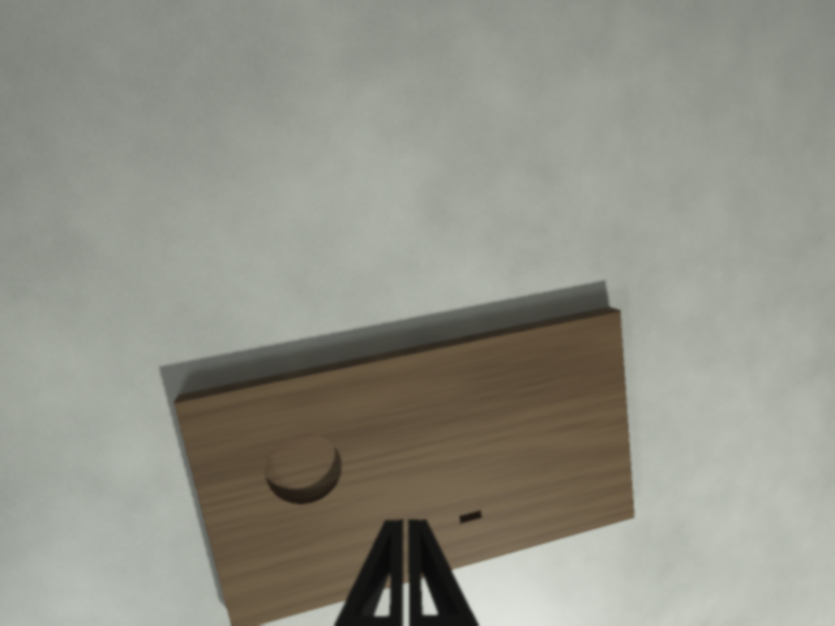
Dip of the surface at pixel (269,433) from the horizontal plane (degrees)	0
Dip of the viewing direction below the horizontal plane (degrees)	74
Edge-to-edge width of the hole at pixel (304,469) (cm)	3
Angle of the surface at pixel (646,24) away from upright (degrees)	90
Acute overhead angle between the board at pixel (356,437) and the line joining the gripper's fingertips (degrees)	9
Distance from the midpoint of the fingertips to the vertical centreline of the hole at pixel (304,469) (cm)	4
